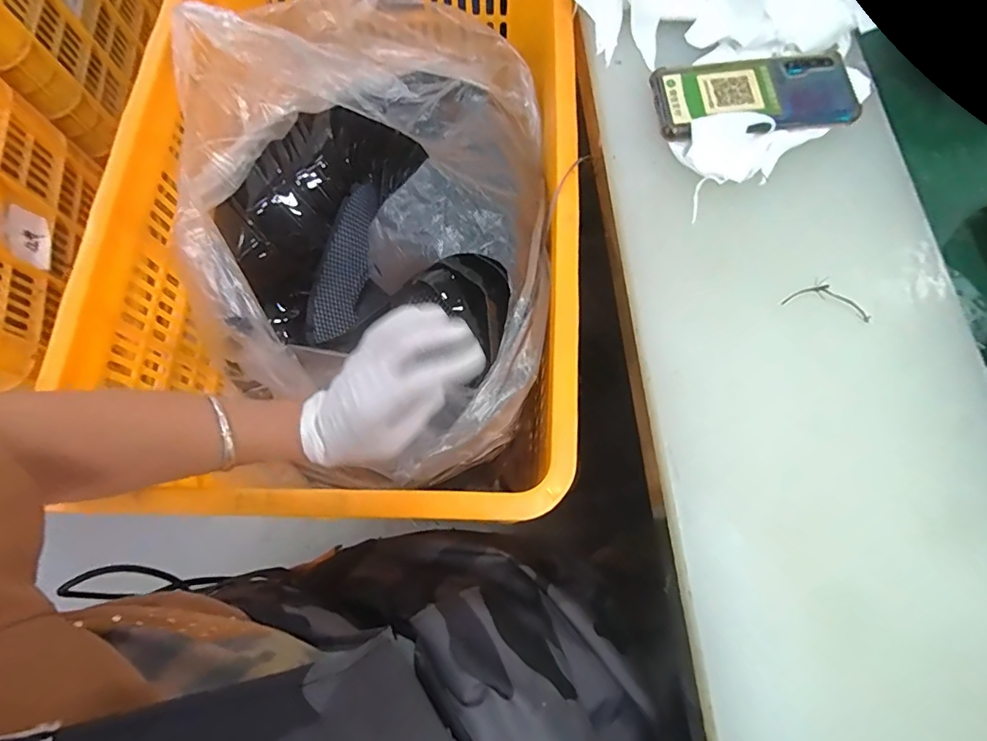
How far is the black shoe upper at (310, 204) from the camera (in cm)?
57.1
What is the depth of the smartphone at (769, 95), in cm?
41.0
